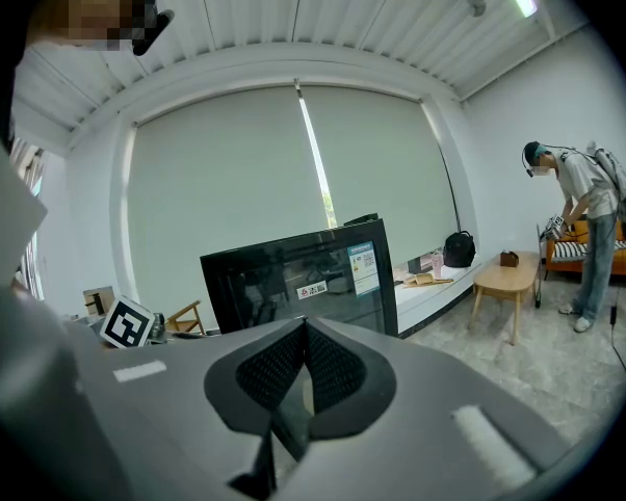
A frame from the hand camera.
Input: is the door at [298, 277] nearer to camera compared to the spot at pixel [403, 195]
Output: yes
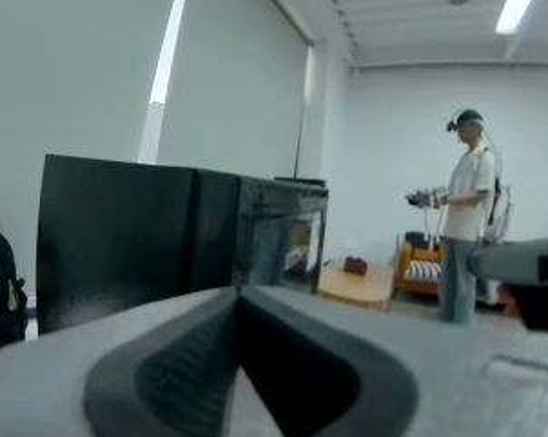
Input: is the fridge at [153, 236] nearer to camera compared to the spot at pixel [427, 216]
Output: yes
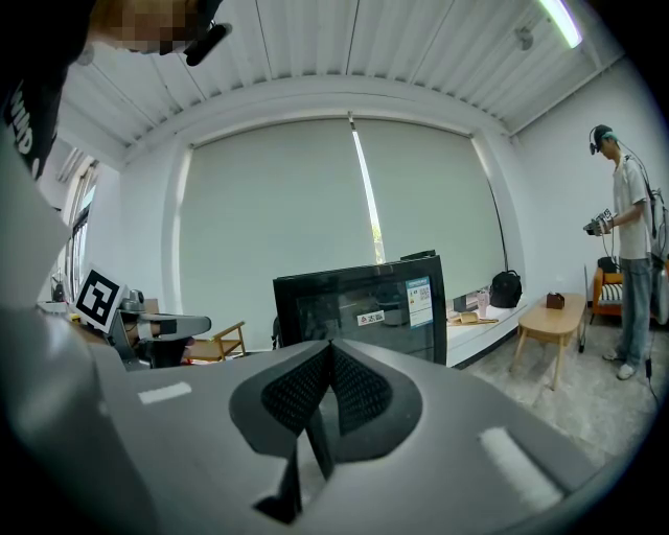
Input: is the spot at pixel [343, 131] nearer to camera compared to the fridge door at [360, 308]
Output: no
